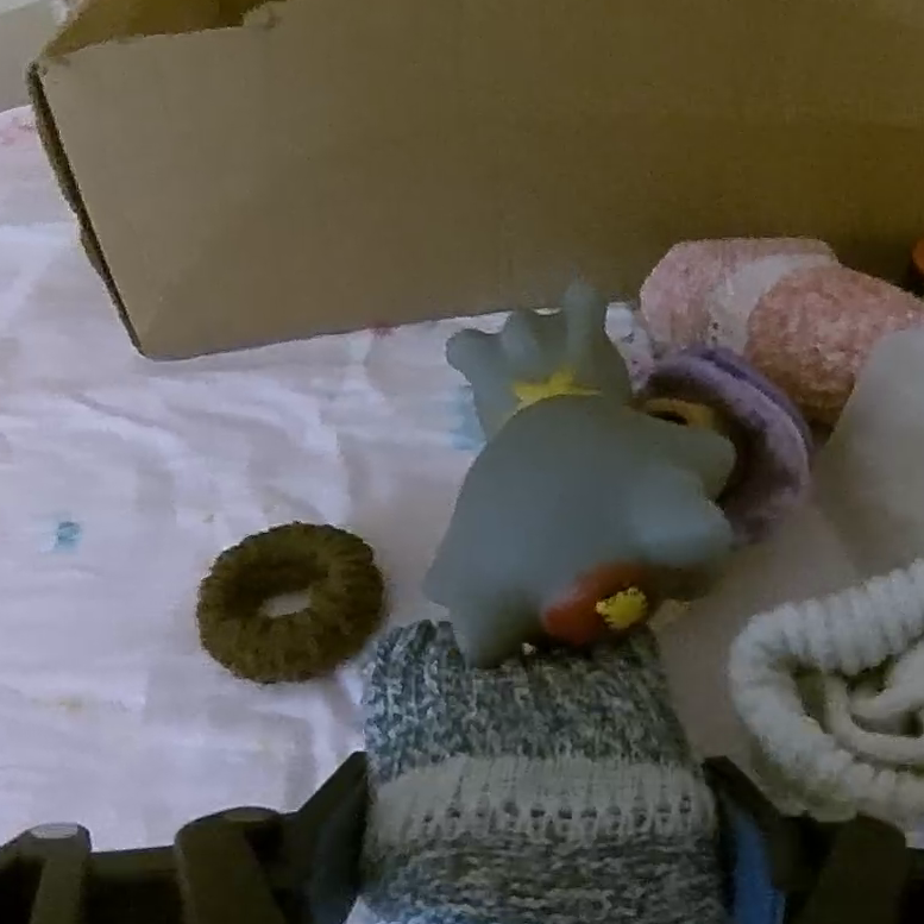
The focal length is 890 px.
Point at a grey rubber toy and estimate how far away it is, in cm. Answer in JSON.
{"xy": [589, 517], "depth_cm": 14.3}
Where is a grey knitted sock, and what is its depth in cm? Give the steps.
Location: (542, 823)
Opposite edges: (370, 818), (715, 818)
Apparent size = 715 − 370 = 345 px
True size ≈ 5.1 cm
Distance from the camera = focal length × true size / apparent size = 890 × 5.1 / 345 = 13.2 cm
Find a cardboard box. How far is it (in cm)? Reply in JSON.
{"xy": [423, 88], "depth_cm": 19.1}
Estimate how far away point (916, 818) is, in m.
0.12
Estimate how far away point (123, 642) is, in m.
0.20
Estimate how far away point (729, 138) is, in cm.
21.2
